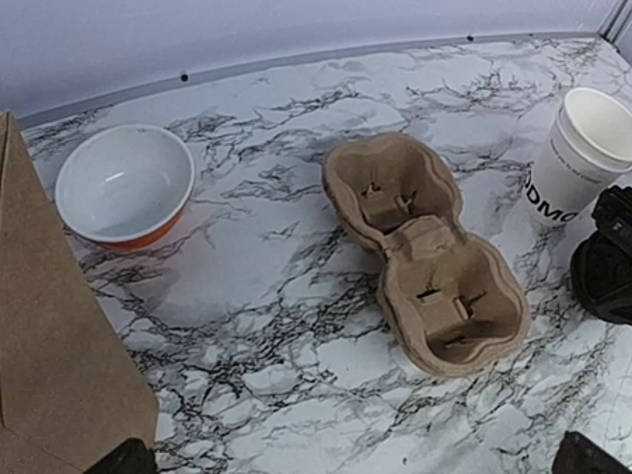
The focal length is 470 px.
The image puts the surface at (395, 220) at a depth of 409 mm.
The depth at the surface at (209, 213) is 412 mm.
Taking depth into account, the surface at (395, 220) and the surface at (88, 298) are 278 mm apart.
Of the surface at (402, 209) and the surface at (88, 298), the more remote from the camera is the surface at (402, 209).
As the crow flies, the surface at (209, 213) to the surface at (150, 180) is 60 mm.
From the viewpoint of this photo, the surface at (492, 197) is 455 mm away.
